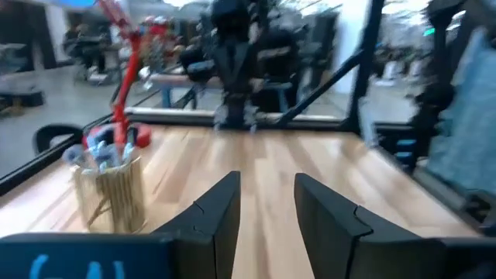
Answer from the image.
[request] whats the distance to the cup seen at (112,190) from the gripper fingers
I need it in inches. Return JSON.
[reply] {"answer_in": 10.1}
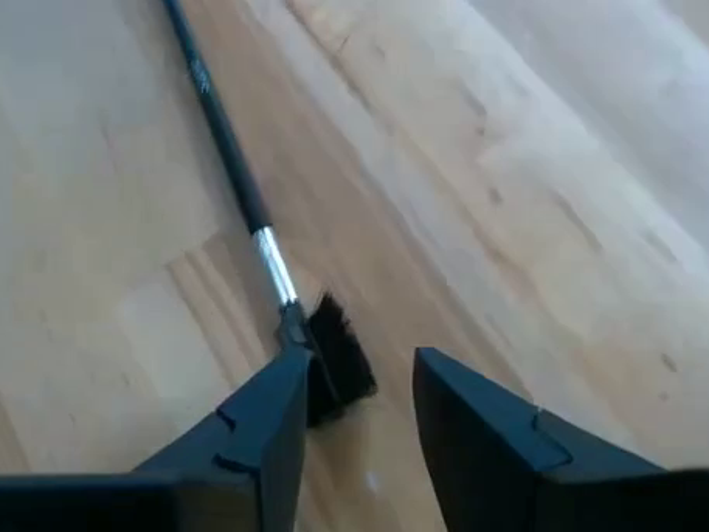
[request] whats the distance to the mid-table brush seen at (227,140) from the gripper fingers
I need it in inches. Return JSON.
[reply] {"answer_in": 3.0}
